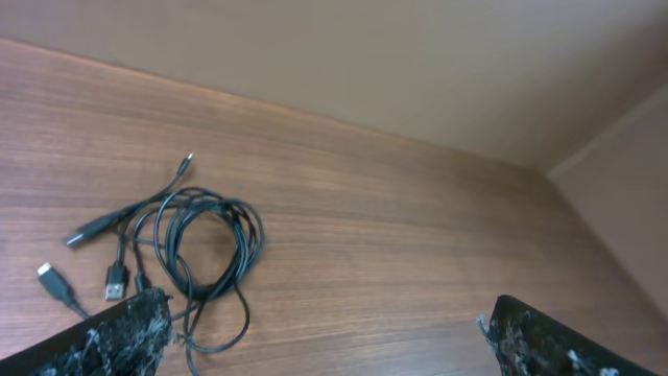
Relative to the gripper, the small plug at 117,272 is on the left.
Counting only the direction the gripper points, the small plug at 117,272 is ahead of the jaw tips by 6.1 inches.
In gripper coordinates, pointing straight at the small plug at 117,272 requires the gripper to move down.
